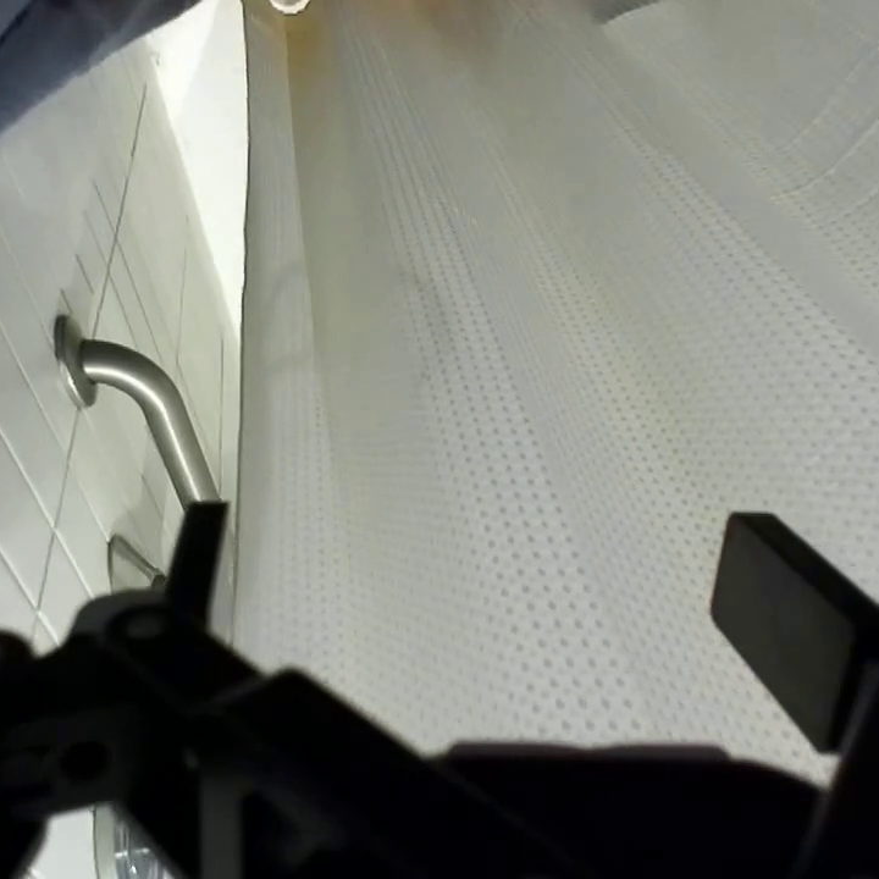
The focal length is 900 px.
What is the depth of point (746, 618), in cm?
15.0
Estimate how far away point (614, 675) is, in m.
0.357
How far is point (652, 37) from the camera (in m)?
0.935
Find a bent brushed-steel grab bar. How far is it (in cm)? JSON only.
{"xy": [97, 361], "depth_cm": 77.2}
